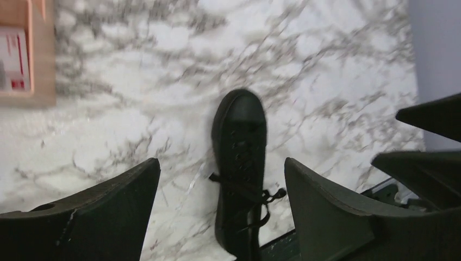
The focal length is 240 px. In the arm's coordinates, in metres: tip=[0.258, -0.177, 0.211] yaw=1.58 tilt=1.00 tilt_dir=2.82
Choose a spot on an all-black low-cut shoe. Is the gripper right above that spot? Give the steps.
All-black low-cut shoe: at (239, 131)
Spot straight below the gripper: (161, 153)
Offset right in the picture: about 0.098 m
Offset up in the picture: about 0.029 m
Picture right, in the arm's axes = (cos(yaw), sin(yaw)) = (cos(1.58), sin(1.58)) = (-0.009, 1.000)
Picture up, in the arm's axes = (-sin(yaw), cos(yaw)) = (-1.000, -0.009)
Move = offset right * picture right + offset up * picture up = 0.098 * (-0.009, 1.000) + 0.029 * (-1.000, -0.009) = (-0.030, 0.098) m
Target = tip + move = (0.258, -0.177) + (-0.030, 0.098) = (0.228, -0.079) m
Length of the move = sqrt((-0.030)^2 + 0.098^2) = 0.102 m
Lined up (within 0.02 m)? 0.102 >= 0.02, so no
